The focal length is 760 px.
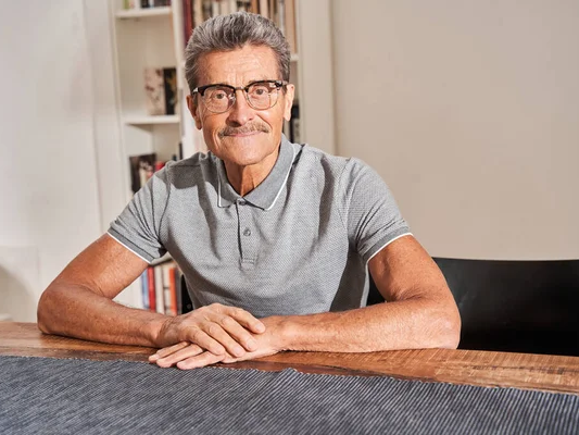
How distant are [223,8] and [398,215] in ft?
5.77

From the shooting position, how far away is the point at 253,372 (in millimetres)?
1208

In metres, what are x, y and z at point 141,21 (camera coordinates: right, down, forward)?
(-0.70, -0.93, 3.61)

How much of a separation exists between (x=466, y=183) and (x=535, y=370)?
194 centimetres

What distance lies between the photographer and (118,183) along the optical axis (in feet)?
11.7

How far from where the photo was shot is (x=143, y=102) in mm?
3674

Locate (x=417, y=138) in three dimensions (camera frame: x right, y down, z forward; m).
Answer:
(0.52, -0.32, 3.07)

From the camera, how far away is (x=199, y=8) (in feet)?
10.3

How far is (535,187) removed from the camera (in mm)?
2915

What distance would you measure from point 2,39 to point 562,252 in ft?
8.44

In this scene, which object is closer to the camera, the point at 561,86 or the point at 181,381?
the point at 181,381

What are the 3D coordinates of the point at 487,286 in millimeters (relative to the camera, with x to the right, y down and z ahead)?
(437, 152, 1679)

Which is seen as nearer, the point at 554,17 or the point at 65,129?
the point at 554,17

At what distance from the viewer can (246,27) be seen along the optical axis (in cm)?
164

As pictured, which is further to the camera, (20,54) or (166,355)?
(20,54)

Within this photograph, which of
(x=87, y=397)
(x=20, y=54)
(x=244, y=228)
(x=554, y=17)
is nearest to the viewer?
(x=87, y=397)

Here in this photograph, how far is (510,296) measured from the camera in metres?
1.65

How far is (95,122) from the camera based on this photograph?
3.54m

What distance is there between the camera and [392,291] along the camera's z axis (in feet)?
5.02

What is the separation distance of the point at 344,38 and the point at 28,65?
1486 mm

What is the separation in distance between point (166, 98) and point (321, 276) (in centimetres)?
207

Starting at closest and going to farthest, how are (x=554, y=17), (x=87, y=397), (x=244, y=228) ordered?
(x=87, y=397) → (x=244, y=228) → (x=554, y=17)

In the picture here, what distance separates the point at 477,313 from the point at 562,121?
141cm
